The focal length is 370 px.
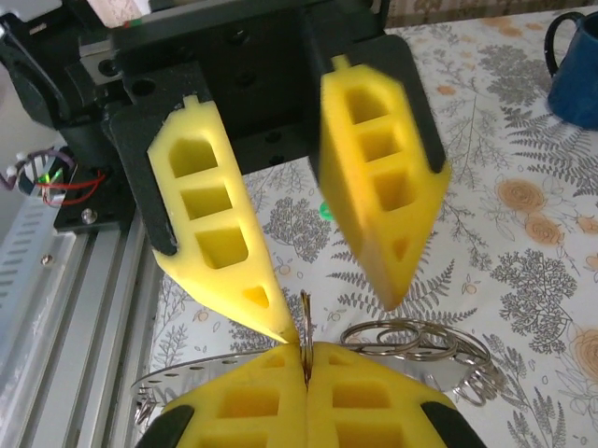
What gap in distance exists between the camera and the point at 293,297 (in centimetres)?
28.1

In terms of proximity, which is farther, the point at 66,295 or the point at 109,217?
the point at 109,217

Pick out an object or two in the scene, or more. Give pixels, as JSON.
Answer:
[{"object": "keyring", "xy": [411, 341]}]

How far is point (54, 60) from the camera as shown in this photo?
276mm

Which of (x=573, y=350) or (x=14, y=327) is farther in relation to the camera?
(x=14, y=327)

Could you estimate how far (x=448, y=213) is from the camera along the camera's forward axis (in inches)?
12.65

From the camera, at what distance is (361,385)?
72 mm

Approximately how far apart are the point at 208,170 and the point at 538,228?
0.31 m

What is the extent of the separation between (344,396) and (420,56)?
0.52 m

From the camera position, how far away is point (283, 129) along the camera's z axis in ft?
0.45

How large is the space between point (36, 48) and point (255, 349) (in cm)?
27.3

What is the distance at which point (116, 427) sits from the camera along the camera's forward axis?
0.23m

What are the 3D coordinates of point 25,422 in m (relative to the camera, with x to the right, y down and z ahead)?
(-0.181, 0.131, 0.237)

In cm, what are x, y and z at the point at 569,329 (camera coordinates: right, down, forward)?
(18.6, 7.4, 25.0)

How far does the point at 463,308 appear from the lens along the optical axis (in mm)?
265

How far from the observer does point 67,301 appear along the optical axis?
0.29m

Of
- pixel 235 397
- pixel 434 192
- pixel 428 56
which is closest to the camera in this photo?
pixel 235 397

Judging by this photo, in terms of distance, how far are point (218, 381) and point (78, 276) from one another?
0.957 ft
